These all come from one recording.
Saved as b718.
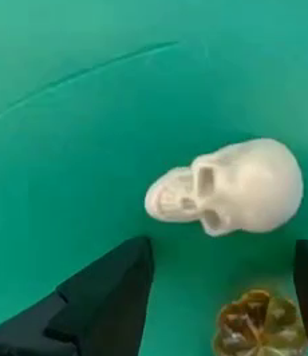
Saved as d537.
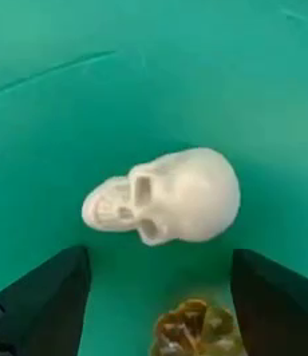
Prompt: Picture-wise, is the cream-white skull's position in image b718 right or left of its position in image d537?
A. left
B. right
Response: B.

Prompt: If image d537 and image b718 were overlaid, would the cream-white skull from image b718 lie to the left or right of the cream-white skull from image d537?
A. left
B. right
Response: B.

